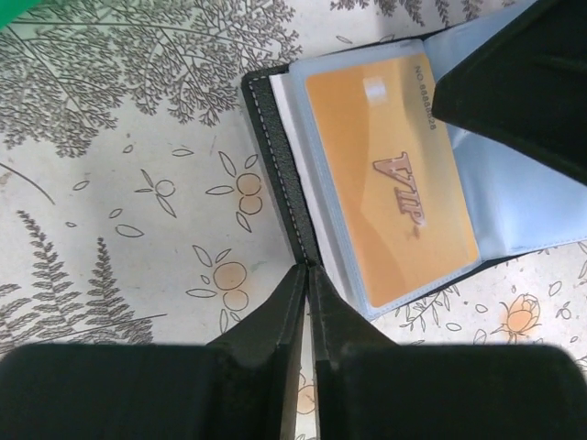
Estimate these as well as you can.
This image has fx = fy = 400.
(1) gripper to the open card holder near (279, 174): go left or go right?
1: left 2: right
Solution: 1
(2) left or right of the gripper, the gold credit card near (391, 174)?
1: right 2: left
Solution: 1
(3) What's the remaining forward stroke to the gold credit card near (391, 174)?
Solution: 2.5cm.
